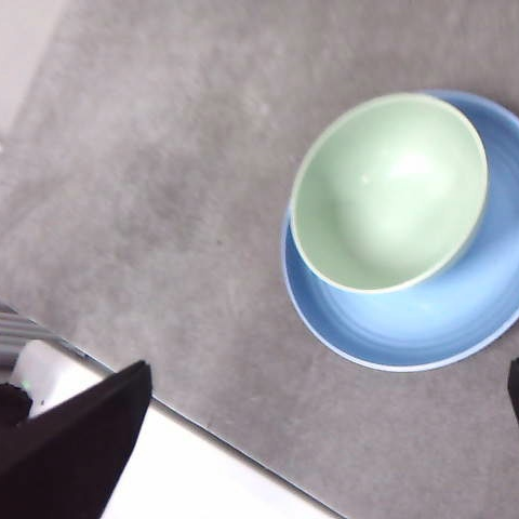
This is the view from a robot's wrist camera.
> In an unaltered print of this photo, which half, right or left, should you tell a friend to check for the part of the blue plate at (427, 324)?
right
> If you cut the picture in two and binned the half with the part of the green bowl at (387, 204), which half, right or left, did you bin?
right
